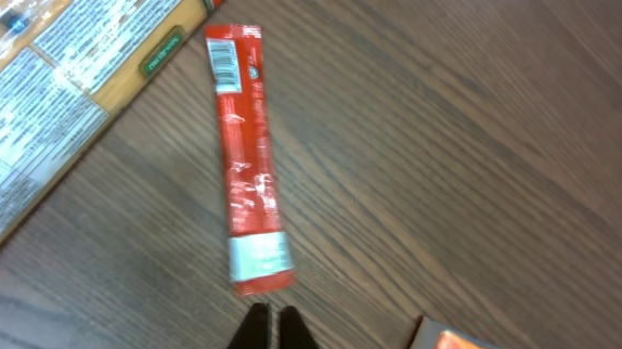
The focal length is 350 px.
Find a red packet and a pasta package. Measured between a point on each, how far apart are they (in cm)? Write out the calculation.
Red packet: at (260, 255), depth ≈ 21.0 cm
Pasta package: at (48, 63), depth ≈ 15.9 cm
Gap in the image plane ≈ 13.5 cm
Depth gap = 21.0 - 15.9 = 5.1 cm
Straight-line distance = √(gap in the image plane² + depth gap²) = √(13.5² + 5.1²) = 14.4 cm
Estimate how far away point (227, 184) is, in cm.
21.1
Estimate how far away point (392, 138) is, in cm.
23.9
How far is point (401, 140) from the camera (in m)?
0.24
